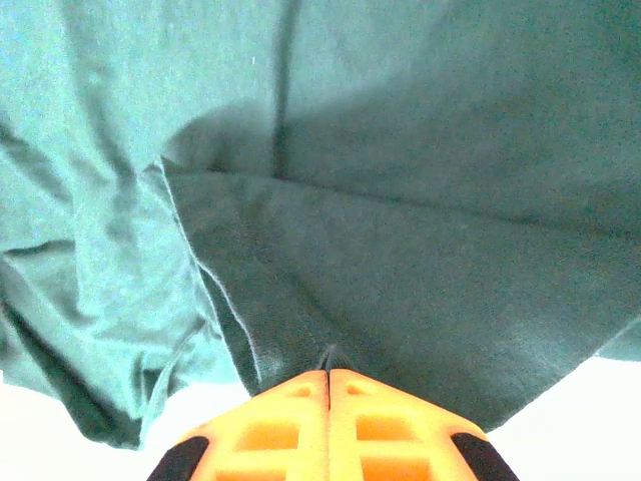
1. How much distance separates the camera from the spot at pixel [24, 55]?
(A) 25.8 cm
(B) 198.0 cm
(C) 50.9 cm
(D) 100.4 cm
A
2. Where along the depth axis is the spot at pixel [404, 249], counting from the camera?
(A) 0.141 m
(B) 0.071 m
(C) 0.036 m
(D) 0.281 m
A
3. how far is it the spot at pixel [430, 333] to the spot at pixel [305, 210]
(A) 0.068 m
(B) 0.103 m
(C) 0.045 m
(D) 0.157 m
A
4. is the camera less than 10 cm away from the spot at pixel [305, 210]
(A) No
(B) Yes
A
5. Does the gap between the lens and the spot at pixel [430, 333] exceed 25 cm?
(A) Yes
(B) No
B
